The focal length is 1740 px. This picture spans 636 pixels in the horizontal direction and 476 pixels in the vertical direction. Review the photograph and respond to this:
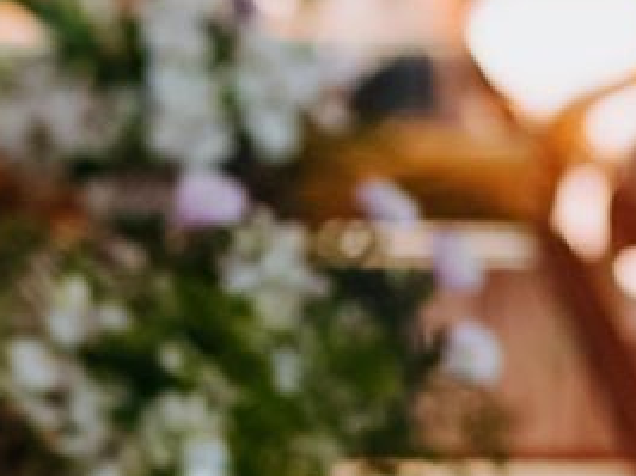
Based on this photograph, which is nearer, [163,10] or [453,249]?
[453,249]

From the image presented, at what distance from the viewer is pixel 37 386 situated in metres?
1.29

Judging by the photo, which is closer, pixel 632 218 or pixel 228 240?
pixel 228 240

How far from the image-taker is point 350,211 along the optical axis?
206 cm

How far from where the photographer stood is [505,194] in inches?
92.7

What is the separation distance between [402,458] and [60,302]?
314mm

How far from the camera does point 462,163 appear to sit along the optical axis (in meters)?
2.35

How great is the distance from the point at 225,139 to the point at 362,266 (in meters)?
0.37

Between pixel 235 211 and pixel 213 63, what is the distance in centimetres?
53

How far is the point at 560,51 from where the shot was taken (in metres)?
3.23

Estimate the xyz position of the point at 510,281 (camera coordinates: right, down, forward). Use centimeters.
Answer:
(22, 5, 203)

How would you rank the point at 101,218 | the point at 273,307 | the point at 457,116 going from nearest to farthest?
the point at 273,307 → the point at 101,218 → the point at 457,116

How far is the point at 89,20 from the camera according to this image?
1.89 metres

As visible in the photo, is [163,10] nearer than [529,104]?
Yes

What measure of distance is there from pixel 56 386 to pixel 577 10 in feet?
7.36

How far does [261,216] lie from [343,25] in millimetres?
1586

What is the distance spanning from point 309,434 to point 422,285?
0.22 meters

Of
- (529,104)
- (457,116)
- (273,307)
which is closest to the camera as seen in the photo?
(273,307)

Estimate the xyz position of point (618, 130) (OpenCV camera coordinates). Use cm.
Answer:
(45, -16, 269)

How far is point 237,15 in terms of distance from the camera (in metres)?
2.05

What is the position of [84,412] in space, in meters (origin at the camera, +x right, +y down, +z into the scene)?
(-0.17, 0.13, 1.27)

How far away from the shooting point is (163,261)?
1.37 meters

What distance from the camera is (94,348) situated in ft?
4.16
